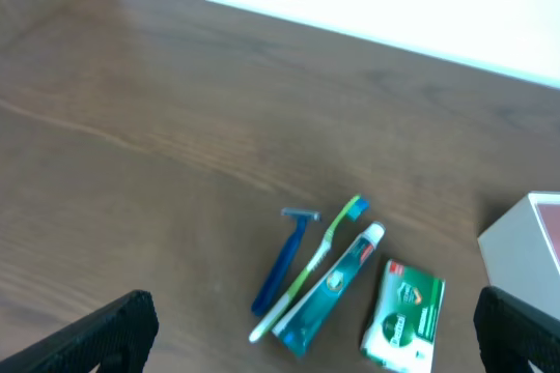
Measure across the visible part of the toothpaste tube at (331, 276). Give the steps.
True size: about 12.6 cm
Opposite edges: (286, 344), (361, 233)
Apparent size = sqrt((361 - 286)^2 + (344 - 233)^2) = 134 px
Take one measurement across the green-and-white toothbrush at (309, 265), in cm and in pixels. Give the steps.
True size: about 18.4 cm
Opposite edges: (250, 341), (362, 198)
Apparent size = sqrt((362 - 250)^2 + (341 - 198)^2) = 182 px
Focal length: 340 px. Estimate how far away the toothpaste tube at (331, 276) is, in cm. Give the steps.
Depth = focal length * true size / apparent size = 340 * 12.6 / 134 = 32.0 cm
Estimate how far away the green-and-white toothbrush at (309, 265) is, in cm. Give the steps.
Depth = focal length * true size / apparent size = 340 * 18.4 / 182 = 34.4 cm
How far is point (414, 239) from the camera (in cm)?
36.5
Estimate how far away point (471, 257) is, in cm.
35.9
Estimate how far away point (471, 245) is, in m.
0.367
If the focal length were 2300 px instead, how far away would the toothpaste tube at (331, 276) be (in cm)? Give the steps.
Depth = focal length * true size / apparent size = 2300 * 12.6 / 134 = 216.3 cm
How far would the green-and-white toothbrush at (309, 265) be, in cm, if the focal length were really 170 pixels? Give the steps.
Depth = focal length * true size / apparent size = 170 * 18.4 / 182 = 17.2 cm
